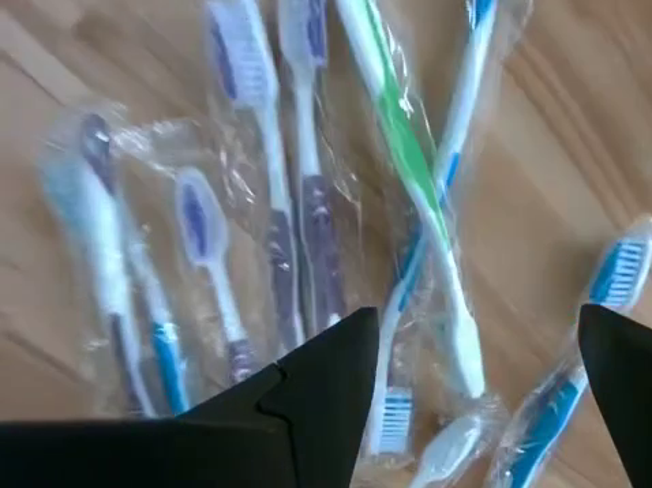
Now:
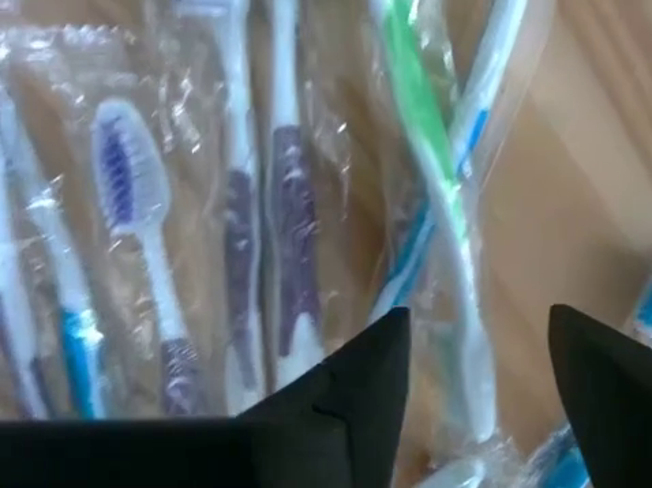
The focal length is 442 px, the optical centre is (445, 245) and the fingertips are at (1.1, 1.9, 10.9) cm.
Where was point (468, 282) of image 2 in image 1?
[454, 280]
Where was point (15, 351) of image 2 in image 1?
[128, 355]
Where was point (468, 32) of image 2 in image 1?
[441, 101]
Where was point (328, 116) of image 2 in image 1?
[342, 167]
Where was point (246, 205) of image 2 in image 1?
[286, 236]
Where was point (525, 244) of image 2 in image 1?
[498, 248]
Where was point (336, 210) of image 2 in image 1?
[353, 235]
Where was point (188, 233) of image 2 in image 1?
[245, 261]
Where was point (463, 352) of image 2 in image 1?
[455, 332]
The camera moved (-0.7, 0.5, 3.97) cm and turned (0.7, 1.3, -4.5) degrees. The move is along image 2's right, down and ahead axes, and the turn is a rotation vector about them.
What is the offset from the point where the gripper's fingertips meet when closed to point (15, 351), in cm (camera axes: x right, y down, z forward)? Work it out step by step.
Same point in image 1: (128, 355)
Lens distortion: small
Corrected for the turn = (128, 355) rotated by (-0.7, -1.3, 4.5) degrees = (104, 337)
Shift in x = 104 − 15 = 89 px
Pixels from centre = 104 − 445 = -341 px
Depth = (focal length × move right − pixels from centre × move ahead) ÷ shift = (442 × (-0.7) − (-341) × 3.97) ÷ 89 = (-309.4 − (-1353.77)) ÷ 89 = 1044.37 ÷ 89 = 11.7 cm
Right of the camera = (x − centre x) × depth ÷ focal length = (15 − 445) × 11.7 ÷ 442 = -11.4 cm
Down from the camera = (y − centre y) × depth ÷ focal length = (351 − 245) × 11.7 ÷ 442 = 2.8 cm
From the fingertips = (right, down, depth) − fingertips = (-11.4, 2.8, 11.7) − (1.1, 1.9, 10.9) = (-12.5, 0.9, 0.8) cm
Would closing now pinch that exact spot? no
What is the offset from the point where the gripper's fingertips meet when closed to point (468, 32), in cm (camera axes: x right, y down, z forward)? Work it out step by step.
Same point in image 1: (441, 101)
Lens distortion: small
Corrected for the turn = (441, 101) rotated by (-0.7, -1.3, 4.5) degrees = (442, 107)
Shift in y = 107 − 32 = 75 px
Pixels from centre = 107 − 245 = -138 px
Depth = (focal length × move down − pixels from centre × move ahead) ÷ shift = (442 × 0.5 − (-138) × 3.97) ÷ 75 = (221 − (-547.86)) ÷ 75 = 768.86 ÷ 75 = 10.3 cm
Right of the camera = (x − centre x) × depth ÷ focal length = (468 − 445) × 10.3 ÷ 442 = 0.5 cm
Down from the camera = (y − centre y) × depth ÷ focal length = (32 − 245) × 10.3 ÷ 442 = -5.0 cm
From the fingertips = (right, down, depth) − fingertips = (0.5, -5.0, 10.3) − (1.1, 1.9, 10.9) = (-0.6, -6.9, -0.6) cm
Would closing now pinch that exact spot? no
